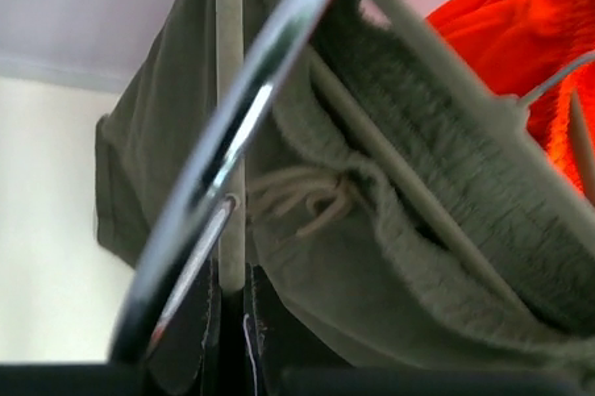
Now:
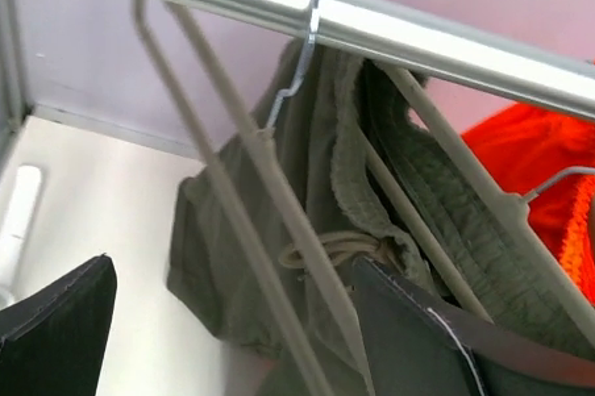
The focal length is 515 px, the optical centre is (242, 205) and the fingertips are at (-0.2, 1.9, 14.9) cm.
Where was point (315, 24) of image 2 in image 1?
out of view
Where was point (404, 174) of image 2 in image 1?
[358, 84]
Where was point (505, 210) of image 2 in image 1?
[498, 117]
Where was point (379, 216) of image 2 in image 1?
[335, 142]
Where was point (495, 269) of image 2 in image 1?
[475, 188]
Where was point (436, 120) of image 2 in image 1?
[398, 8]
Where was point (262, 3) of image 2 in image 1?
out of view
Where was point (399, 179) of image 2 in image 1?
[352, 91]
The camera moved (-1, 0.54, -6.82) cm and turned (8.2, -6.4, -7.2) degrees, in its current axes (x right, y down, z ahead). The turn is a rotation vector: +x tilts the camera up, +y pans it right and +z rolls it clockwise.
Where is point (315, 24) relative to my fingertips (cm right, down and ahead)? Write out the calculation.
Same point in image 1: out of view, so can't triangulate
Depth ≈ 16.8 cm
Right of the camera = (x - centre x) · depth / focal length = (315 - 242) · 16.8 / 515 = 2.4 cm
Down from the camera = (y - centre y) · depth / focal length = (24 - 205) · 16.8 / 515 = -5.9 cm
Offset = (right, down, depth) - fingertips = (2.4, -5.9, 16.8) - (-0.2, 1.9, 14.9) = (2.6, -7.8, 1.9) cm
If I closed now, would that point be between the fingertips? no
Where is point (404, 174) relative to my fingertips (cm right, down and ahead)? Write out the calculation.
Same point in image 1: (358, 84)
Lens distortion: small
Without the rotation = (358, 84) rotated by (-8.2, 6.4, 7.2) degrees = (427, 176)
Disparity in x = 427 - 404 = 23 px
Pixels from centre = 427 - 242 = 185 px
Depth = (focal length · move right - pixels from centre · move ahead) / disparity = (515 · (-1) - 185 · (-6.82)) / 23 = (-515 - (-1261.7)) / 23 = 746.7 / 23 = 32.5 cm
Right of the camera = (x - centre x) · depth / focal length = (404 - 242) · 32.5 / 515 = 10.2 cm
Down from the camera = (y - centre y) · depth / focal length = (174 - 205) · 32.5 / 515 = -2.0 cm
Offset = (right, down, depth) - fingertips = (10.2, -2.0, 32.5) - (-0.2, 1.9, 14.9) = (10.4, -3.9, 17.6) cm
If I closed now, would that point be between the fingertips? no
